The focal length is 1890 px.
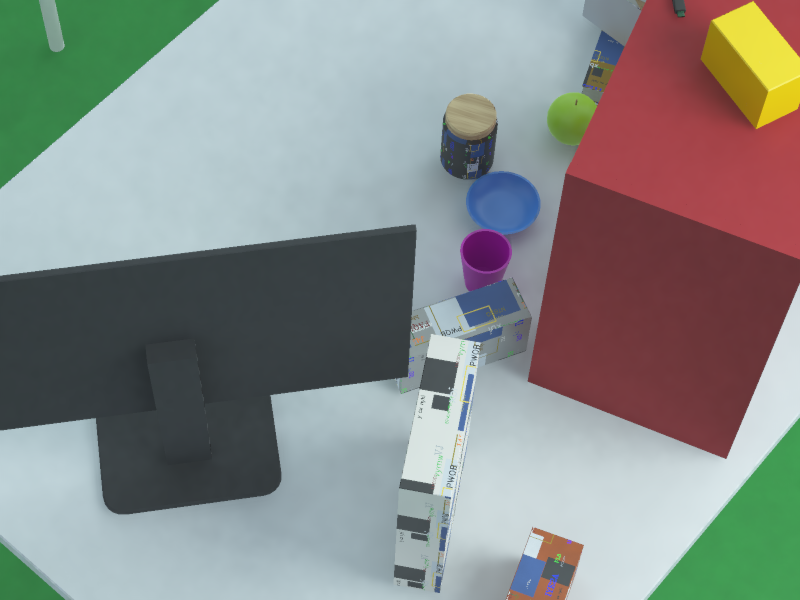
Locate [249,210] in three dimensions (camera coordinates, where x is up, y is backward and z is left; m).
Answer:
(0.120, -2.523, 0.201)

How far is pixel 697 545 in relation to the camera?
10.148 ft

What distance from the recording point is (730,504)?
3130mm

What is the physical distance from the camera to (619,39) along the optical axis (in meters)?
2.632

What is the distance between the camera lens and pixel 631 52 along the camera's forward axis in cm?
206.6

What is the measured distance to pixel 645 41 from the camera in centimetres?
207.4

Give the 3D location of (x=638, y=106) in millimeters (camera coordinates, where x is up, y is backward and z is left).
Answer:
(208, -2030, -257)

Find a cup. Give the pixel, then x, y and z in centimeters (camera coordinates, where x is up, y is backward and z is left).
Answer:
[484, 258], at (5.4, -247.0, -11.1)

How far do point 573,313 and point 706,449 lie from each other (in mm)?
286

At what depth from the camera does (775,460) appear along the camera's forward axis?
3.172 meters

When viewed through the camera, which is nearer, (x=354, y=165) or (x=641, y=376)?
(x=641, y=376)

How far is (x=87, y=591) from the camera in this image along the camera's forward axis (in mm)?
2254

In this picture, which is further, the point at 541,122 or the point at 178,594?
the point at 541,122

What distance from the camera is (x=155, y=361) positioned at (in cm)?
209.4

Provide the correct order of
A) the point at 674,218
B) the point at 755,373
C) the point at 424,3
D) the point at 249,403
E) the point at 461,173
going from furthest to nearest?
1. the point at 424,3
2. the point at 461,173
3. the point at 249,403
4. the point at 755,373
5. the point at 674,218

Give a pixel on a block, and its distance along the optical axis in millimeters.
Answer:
(753,64), 1974 millimeters

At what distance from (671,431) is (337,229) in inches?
20.42

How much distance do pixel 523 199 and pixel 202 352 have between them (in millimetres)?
587

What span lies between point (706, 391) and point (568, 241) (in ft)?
0.948
